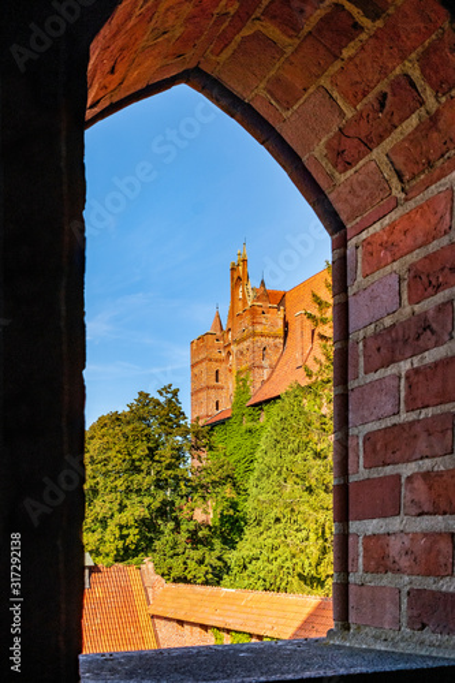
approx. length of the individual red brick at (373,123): 27.0 centimetres
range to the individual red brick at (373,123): 278.2 centimetres
